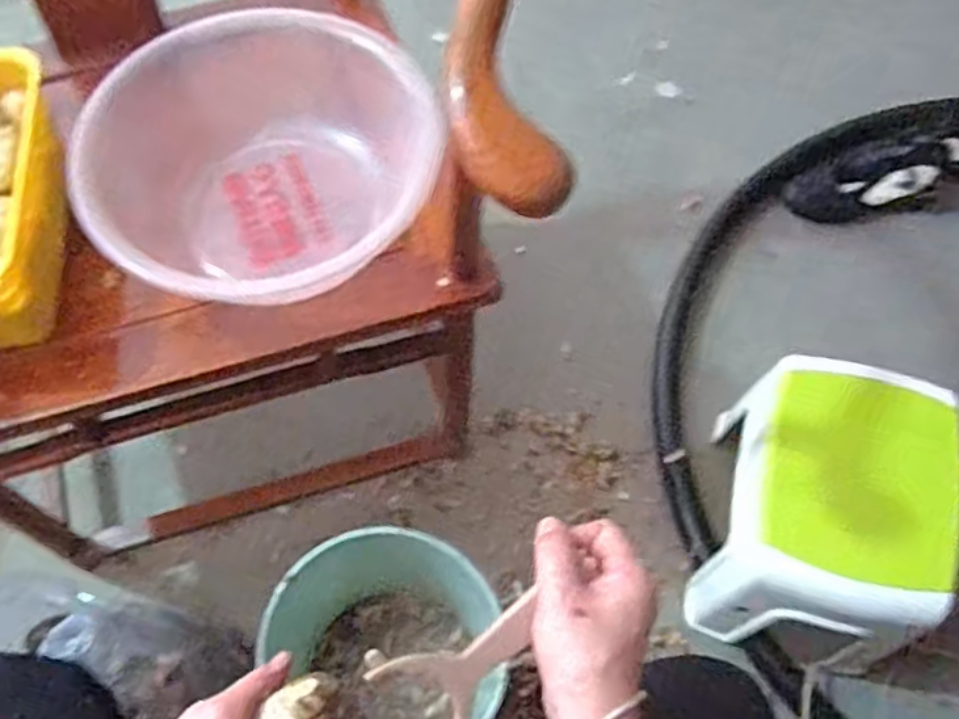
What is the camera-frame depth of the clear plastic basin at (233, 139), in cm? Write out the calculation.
Edges: (65, 156), (444, 156)
Real size across the line of sight ≈ 34.1 cm
Size in the image = 444 − 65 = 379 px
Focal length ≈ 760 px
Distance from the camera = focal length × real size / size in the image = 760 × 34.1 / 379 = 68.4 cm
